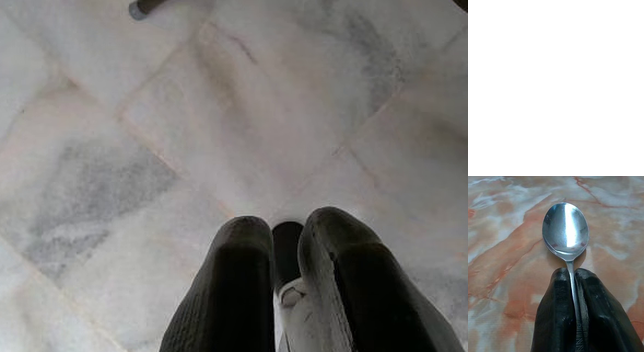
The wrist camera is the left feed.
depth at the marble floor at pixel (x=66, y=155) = 69.5 cm
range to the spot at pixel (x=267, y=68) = 67.5 cm
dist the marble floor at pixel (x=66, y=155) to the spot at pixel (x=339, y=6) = 47.0 cm
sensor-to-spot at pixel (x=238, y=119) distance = 67.2 cm
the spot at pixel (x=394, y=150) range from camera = 64.3 cm
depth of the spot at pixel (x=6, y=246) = 69.3 cm
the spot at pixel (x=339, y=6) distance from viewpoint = 67.1 cm
